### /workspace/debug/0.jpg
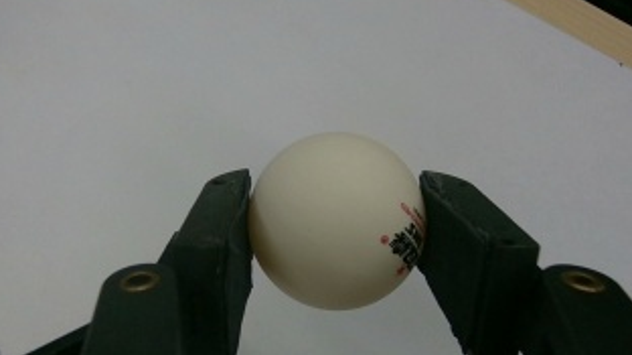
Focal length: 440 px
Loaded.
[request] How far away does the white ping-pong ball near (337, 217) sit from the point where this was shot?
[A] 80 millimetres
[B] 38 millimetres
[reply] A
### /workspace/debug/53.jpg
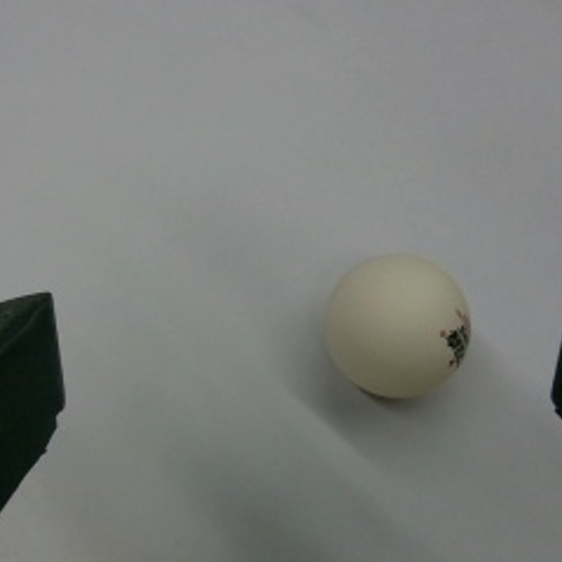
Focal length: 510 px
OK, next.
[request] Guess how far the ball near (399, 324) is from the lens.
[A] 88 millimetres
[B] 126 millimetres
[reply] B
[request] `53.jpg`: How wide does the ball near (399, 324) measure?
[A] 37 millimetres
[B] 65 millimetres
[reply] A
